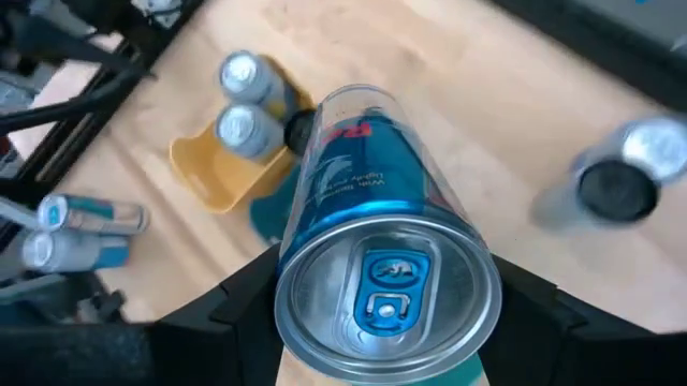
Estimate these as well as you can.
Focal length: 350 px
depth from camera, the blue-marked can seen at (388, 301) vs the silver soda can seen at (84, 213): closer
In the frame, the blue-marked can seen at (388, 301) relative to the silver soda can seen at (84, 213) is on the right.
